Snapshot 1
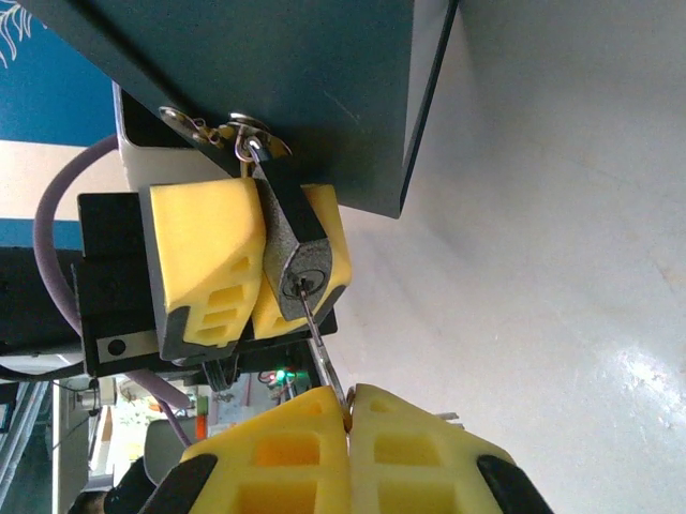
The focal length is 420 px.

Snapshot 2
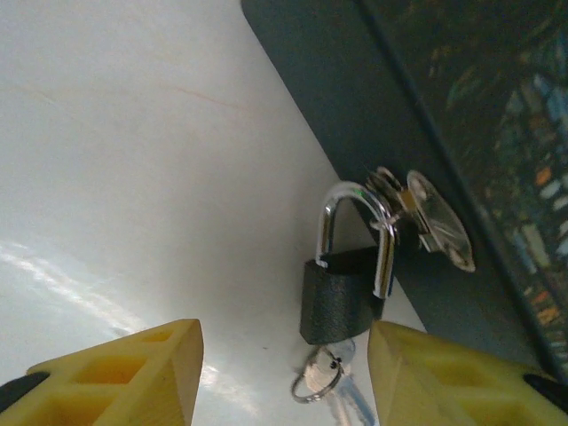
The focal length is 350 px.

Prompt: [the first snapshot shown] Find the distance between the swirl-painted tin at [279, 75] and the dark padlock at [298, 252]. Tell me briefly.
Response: Around 3.8 cm.

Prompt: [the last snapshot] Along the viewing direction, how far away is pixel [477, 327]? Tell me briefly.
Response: About 8.3 cm from the camera.

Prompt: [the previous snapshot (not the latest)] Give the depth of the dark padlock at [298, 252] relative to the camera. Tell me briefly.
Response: That's 9.5 cm.

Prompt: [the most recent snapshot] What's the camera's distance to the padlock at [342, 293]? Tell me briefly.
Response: Depth: 10.8 cm.

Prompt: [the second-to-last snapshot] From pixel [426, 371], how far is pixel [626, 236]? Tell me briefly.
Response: Roughly 13.2 cm.

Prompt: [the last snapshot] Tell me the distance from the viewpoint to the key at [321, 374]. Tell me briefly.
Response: Somewhere near 13.6 cm.

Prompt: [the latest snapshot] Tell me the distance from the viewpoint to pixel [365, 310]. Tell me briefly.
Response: Depth: 11.4 cm.

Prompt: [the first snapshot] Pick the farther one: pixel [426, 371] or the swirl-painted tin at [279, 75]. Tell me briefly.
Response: Looks like pixel [426, 371].

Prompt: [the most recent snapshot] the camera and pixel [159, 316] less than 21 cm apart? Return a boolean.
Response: true

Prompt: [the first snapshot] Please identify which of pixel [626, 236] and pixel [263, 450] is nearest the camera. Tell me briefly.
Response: Pixel [263, 450] is the nearer one.

